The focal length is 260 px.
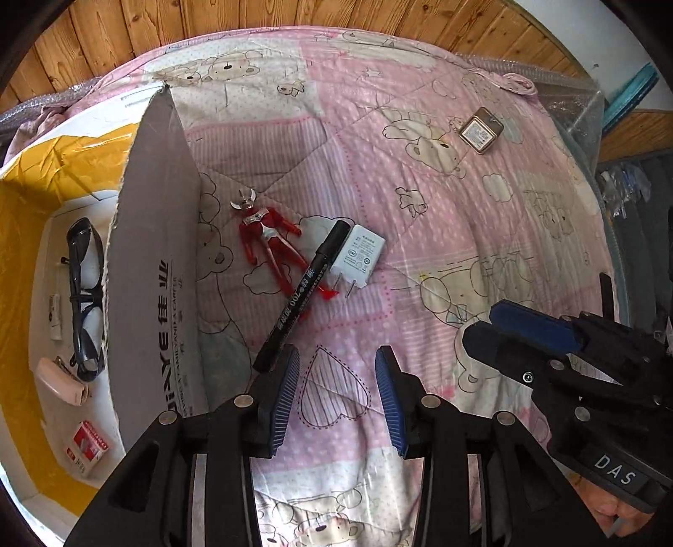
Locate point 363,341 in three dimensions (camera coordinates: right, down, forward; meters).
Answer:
(0.022, 0.046, 0.210)

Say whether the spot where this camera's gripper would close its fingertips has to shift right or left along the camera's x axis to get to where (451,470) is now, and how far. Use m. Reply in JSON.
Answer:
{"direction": "right", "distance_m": 0.030}

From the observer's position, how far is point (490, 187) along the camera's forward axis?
28.1 centimetres

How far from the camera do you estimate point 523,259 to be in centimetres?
27.1

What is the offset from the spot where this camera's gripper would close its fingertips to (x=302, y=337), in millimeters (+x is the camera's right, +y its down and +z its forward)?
(-26, 7, 70)

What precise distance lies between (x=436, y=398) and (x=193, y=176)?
0.718ft

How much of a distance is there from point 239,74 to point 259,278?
0.278 m

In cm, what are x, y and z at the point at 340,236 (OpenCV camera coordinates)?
(0.3, -3.8, 20.2)

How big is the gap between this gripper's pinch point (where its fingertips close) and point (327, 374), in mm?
78

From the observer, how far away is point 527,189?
30.6 centimetres

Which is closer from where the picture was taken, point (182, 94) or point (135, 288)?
point (135, 288)

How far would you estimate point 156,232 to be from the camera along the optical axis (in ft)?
0.361

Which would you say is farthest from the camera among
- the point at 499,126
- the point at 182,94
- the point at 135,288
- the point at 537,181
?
the point at 537,181

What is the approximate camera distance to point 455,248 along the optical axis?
0.801 feet

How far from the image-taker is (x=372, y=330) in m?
0.213

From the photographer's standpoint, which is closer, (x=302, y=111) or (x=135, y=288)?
(x=135, y=288)

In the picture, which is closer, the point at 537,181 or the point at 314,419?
the point at 314,419

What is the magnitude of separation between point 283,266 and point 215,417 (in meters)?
0.149

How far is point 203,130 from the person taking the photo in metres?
0.212

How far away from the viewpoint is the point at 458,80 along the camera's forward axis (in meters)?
0.333

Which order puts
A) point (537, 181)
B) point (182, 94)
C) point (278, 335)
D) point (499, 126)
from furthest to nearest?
point (537, 181) > point (499, 126) > point (182, 94) > point (278, 335)

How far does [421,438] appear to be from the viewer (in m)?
0.066

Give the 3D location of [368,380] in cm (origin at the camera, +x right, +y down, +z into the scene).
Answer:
(2.6, 7.9, 20.4)

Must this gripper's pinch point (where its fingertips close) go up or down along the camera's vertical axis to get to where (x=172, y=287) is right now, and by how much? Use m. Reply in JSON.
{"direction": "up", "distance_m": 0.033}

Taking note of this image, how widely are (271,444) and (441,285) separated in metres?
0.213

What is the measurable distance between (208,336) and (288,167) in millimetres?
166

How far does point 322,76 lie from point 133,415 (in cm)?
38.3
